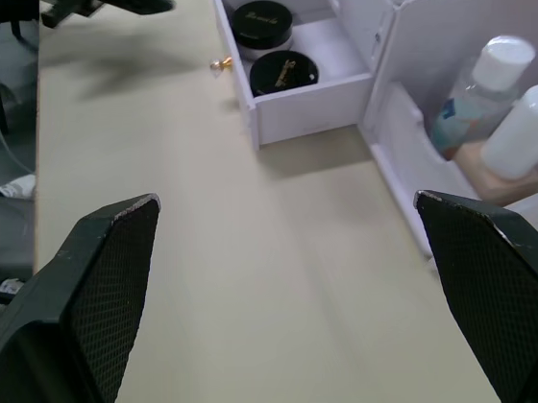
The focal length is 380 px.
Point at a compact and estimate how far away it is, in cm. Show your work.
Pixel: (283, 70)
Edge pixels: (249, 77), (314, 63)
Size in the image = √((314 - 249)² + (77 - 63)²) = 66 px
Actual size ≈ 5.1 cm
Depth = focal length · actual size / size in the image = 380 · 5.1 / 66 = 29.4 cm
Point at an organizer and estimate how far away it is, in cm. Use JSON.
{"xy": [390, 15], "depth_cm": 21.7}
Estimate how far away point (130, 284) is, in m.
0.078
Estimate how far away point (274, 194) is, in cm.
28.1
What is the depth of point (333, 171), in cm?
29.1
